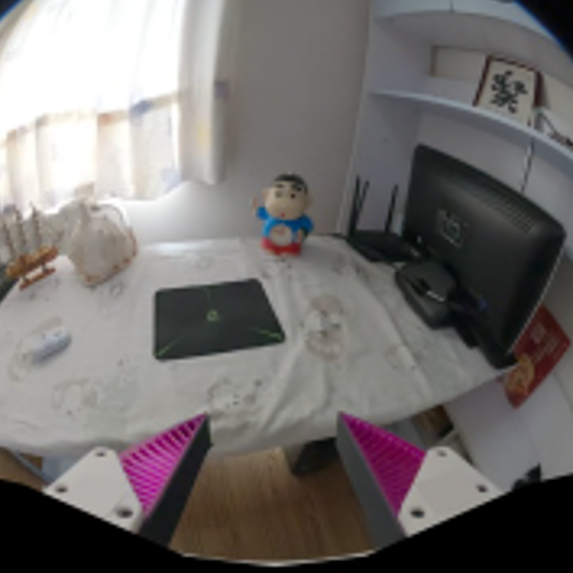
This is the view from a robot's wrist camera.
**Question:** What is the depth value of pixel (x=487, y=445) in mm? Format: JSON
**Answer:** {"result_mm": 542}

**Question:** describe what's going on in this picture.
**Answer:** a gripper with pink-lined jaws is facing a table covered in a patterned white cloth, with a bright curtained window on the left. on the table are a flat black mat, a cartoon figurine, a model ship and a black monitor turned away from the camera. white shelves stand along the right side.

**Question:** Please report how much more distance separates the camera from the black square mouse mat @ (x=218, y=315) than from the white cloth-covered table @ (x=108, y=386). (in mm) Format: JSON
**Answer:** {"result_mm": 181}

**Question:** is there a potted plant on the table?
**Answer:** no, there isn't one

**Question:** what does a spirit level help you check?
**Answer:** whether a surface is level or plumb

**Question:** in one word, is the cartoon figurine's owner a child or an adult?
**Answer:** unknown

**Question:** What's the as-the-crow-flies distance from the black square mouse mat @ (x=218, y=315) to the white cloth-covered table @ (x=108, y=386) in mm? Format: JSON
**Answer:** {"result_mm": 264}

